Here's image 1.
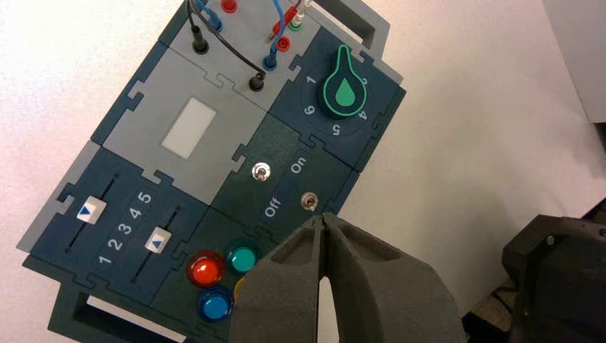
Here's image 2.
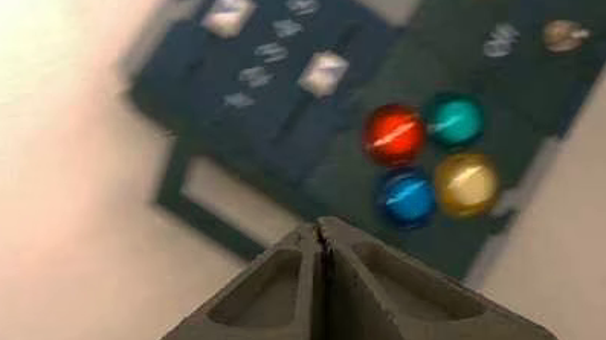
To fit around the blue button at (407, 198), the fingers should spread 2.6 cm.
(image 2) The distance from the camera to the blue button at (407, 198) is 32.9 cm.
